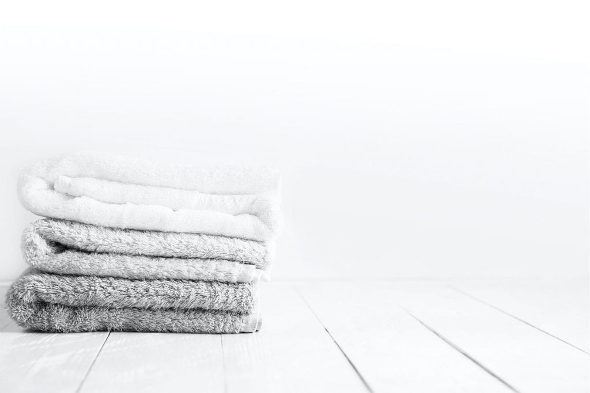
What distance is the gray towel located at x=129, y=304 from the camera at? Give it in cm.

110.0 cm

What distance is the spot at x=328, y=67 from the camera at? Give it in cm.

150.5 cm

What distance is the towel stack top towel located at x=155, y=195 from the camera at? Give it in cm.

115.0 cm

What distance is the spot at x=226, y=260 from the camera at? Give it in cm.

112.8 cm

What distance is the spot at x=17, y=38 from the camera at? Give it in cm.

141.7 cm

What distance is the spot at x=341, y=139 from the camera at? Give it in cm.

150.8 cm

